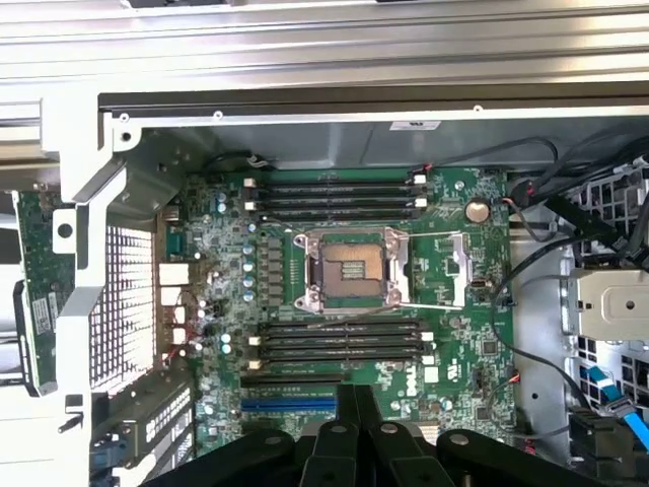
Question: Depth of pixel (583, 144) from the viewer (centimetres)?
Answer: 26.4

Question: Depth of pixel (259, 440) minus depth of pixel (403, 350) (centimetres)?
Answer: -25.3

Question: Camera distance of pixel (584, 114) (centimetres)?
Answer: 21.2

